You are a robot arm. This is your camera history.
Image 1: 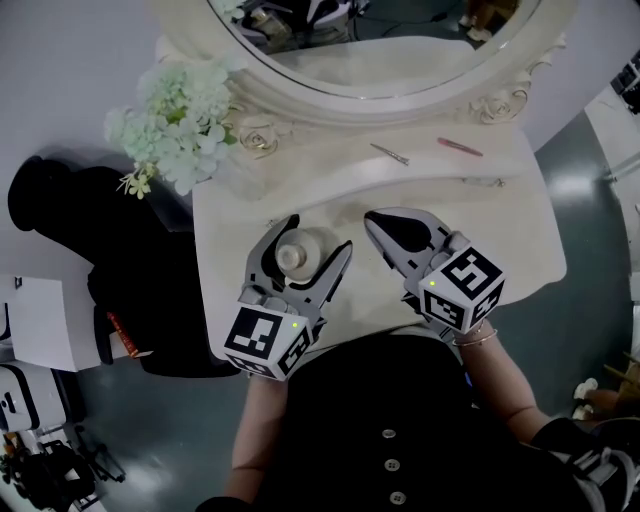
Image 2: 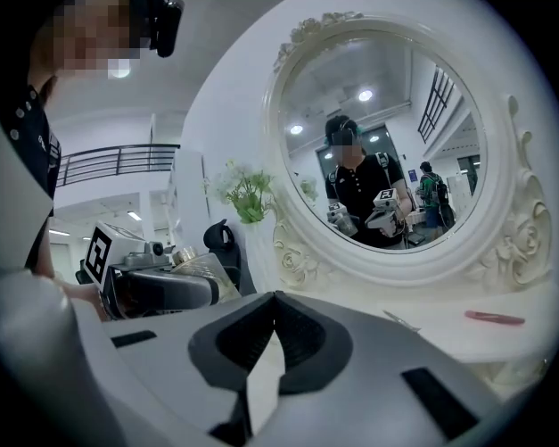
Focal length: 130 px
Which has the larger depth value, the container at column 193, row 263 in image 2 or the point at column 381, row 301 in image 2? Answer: the point at column 381, row 301 in image 2
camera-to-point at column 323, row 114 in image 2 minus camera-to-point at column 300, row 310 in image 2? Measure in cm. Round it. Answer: 20 centimetres
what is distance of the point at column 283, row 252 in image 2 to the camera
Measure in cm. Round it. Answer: 36 centimetres
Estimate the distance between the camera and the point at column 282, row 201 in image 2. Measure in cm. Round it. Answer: 33 centimetres
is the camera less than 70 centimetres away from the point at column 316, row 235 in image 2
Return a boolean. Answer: true
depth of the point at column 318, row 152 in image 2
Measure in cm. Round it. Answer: 30 centimetres
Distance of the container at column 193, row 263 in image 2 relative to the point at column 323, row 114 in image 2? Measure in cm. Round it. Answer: 40 centimetres
